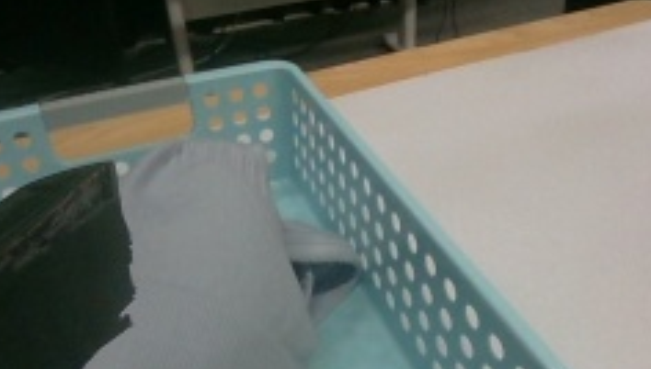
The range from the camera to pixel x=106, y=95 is 351 millimetres.
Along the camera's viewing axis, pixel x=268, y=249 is 223 millimetres out.
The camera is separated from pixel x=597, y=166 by 406 millimetres.
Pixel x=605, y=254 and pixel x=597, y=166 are 93 millimetres apart.
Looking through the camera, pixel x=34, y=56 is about 1794 millimetres away.
